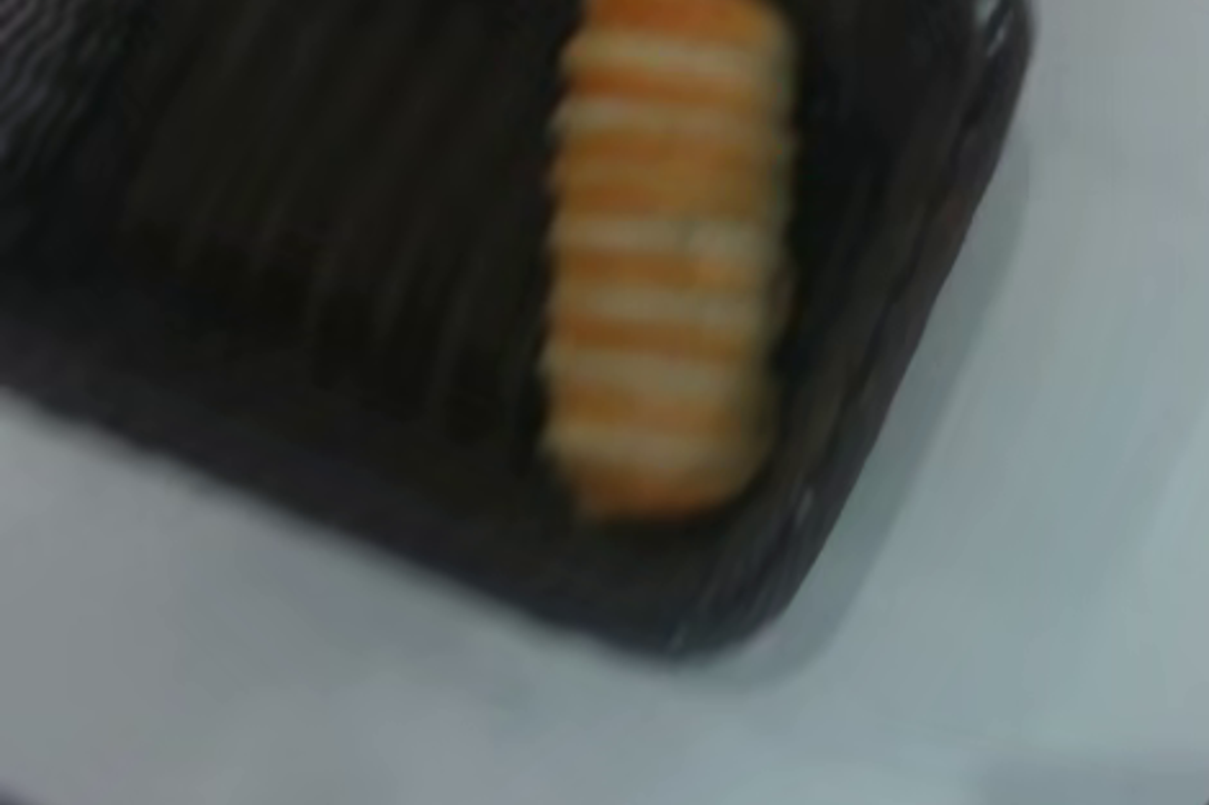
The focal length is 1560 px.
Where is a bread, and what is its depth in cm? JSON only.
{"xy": [672, 168], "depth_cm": 39.4}
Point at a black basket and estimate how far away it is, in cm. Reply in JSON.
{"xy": [276, 212], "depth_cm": 46.2}
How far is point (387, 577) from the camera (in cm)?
45.3
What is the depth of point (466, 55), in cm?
46.4
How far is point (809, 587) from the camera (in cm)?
44.3
